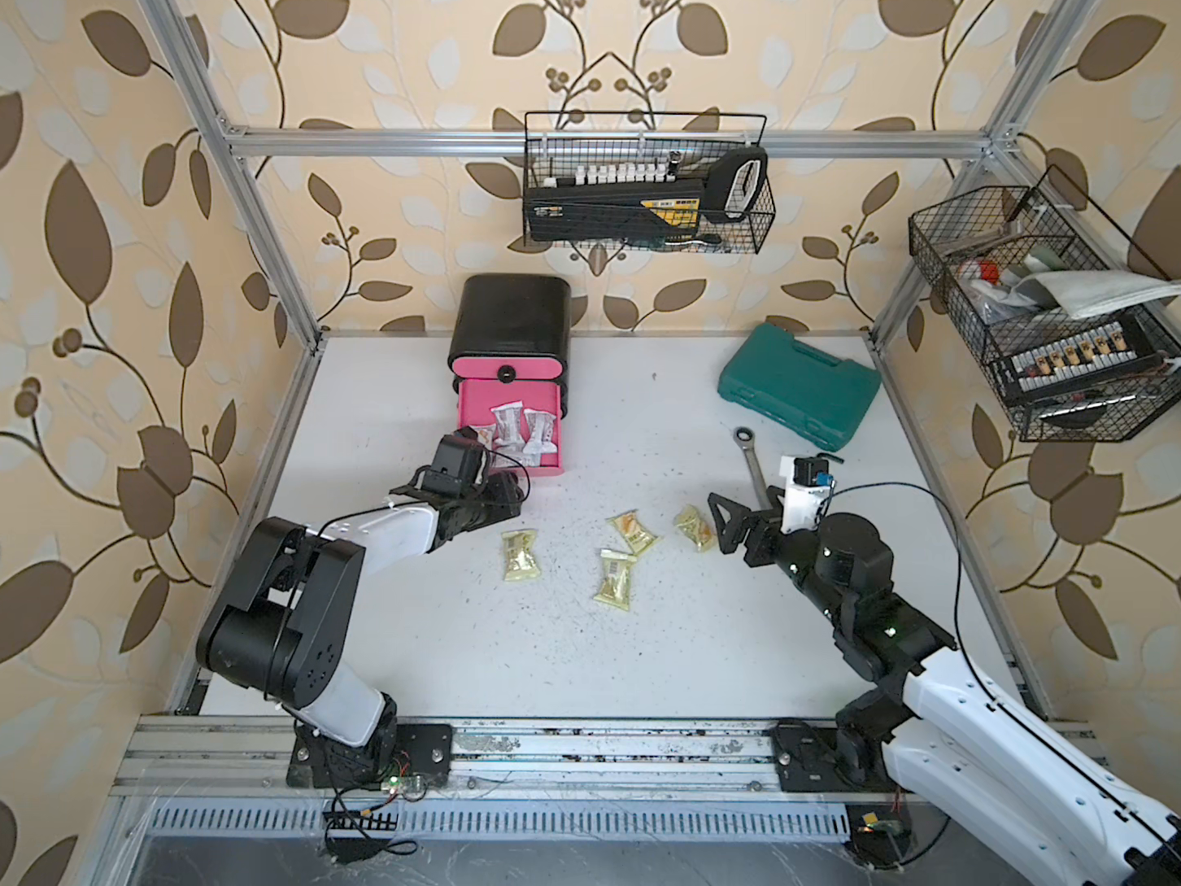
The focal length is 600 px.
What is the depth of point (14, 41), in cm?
61.0
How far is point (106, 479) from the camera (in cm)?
72.5
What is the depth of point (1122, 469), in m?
0.737
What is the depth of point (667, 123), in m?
0.922
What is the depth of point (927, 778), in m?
0.589
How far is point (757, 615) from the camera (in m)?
0.870
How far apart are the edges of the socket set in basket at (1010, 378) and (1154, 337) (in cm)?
13.3
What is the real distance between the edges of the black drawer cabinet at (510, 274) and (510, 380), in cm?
23.8
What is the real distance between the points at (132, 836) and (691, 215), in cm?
104.4
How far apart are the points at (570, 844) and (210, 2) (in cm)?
116.6
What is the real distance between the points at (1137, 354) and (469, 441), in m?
0.753
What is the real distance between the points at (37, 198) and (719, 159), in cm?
82.0
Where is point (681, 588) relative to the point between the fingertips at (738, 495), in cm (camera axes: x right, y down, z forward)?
-5.9, 15.5, 8.8
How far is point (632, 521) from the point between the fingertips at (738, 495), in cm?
19.8
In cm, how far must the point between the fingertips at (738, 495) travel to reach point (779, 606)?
21.0
